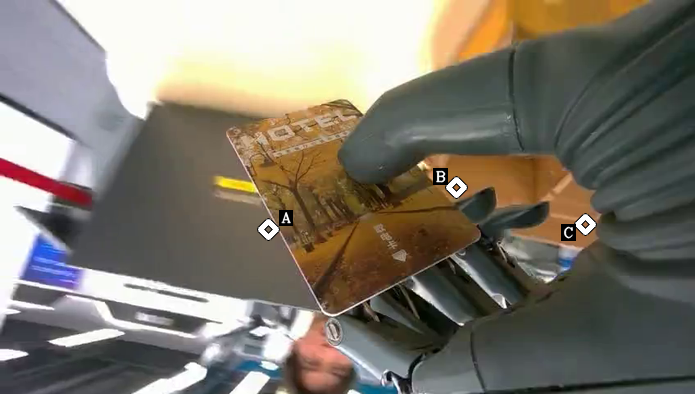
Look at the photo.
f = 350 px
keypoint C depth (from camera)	32 cm
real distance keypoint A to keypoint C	31 cm
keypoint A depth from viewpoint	39 cm
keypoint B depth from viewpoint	31 cm
